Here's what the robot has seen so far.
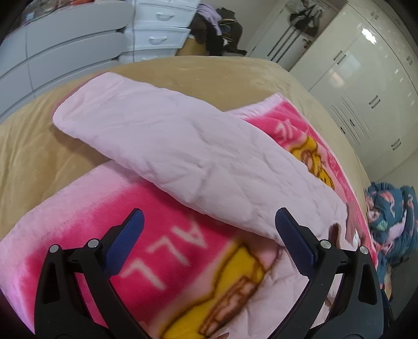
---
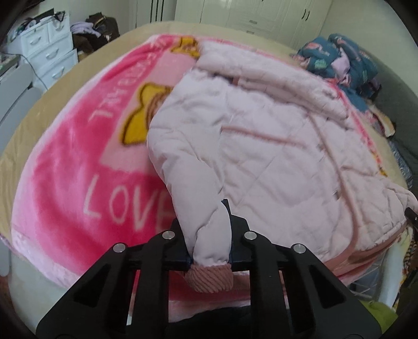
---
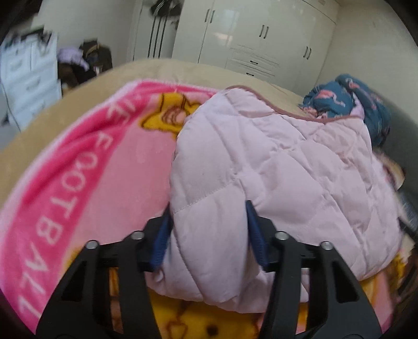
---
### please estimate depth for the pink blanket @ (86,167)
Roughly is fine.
182mm

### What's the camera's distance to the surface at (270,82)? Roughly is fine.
2178mm

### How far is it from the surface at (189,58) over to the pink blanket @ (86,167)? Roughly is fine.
2353mm

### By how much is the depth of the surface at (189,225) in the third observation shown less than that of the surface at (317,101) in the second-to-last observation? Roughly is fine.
213mm

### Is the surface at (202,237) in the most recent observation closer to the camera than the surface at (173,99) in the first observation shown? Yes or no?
yes

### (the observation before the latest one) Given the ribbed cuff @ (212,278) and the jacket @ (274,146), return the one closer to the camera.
the ribbed cuff

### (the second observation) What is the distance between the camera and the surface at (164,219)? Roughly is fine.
157mm

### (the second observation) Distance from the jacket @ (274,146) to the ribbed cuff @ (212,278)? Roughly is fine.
182mm

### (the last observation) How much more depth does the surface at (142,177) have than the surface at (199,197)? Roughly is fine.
88mm

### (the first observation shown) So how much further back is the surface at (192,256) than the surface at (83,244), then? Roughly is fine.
47mm

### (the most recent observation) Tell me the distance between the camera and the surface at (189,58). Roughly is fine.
1939mm

